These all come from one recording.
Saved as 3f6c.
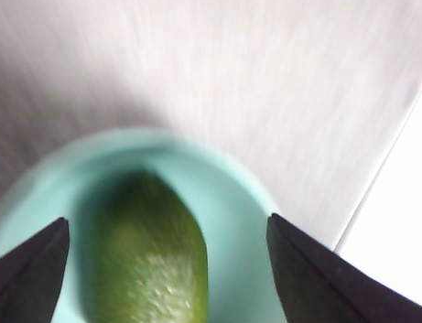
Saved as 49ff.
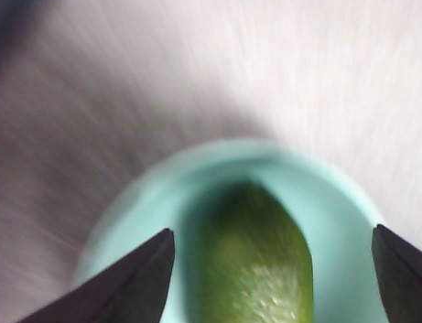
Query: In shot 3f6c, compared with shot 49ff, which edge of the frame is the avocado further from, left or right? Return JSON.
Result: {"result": "right"}
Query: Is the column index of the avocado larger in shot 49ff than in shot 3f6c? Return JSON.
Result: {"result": "yes"}
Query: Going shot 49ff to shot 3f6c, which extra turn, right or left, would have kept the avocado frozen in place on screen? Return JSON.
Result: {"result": "left"}
